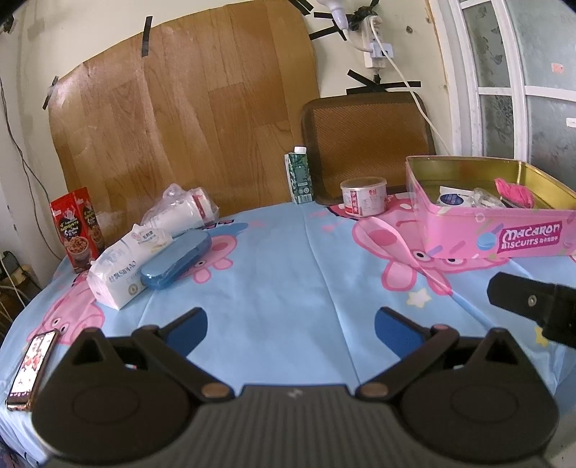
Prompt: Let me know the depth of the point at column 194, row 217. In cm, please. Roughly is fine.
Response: approx. 54 centimeters

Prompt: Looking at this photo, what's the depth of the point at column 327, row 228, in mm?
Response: approx. 429 millimeters

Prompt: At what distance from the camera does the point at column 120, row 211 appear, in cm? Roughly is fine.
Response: approx. 62 centimeters

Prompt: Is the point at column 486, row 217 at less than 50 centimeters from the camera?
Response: yes

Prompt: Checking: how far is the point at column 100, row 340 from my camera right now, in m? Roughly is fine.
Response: approx. 0.07 meters

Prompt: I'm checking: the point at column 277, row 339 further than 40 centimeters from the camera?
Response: no

